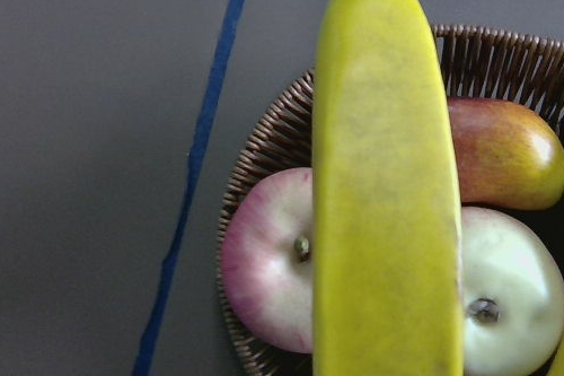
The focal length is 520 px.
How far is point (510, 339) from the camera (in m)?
0.218
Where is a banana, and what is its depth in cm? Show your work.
Location: (386, 315)
Edges: (314, 189), (458, 189)
Span in the image = 458 - 314 = 144 px
True span: about 3.2 cm
Depth = focal length * true span / span in the image = 520 * 3.2 / 144 = 11.6 cm
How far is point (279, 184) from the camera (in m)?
0.244
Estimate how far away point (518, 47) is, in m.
0.263
